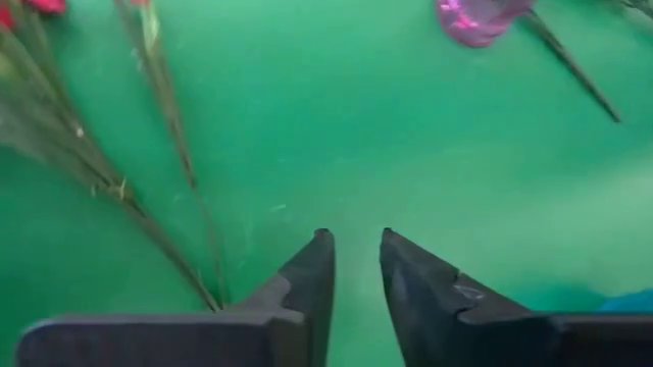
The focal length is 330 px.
(1) Taking the surface at column 50, row 101 as the closer one, how much farther is the surface at column 181, row 52? (Unit: centimetres) Format: JSON
Solution: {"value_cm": 2.9}
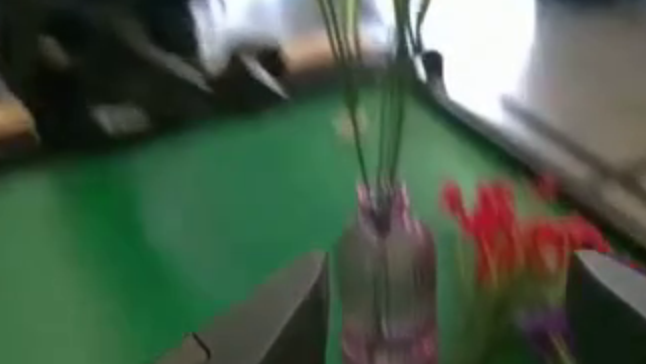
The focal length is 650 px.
(2) Taking the surface at column 321, row 315 as the closer one, how much farther is the surface at column 143, row 193? (Unit: centimetres) Format: JSON
Solution: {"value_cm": 47.3}
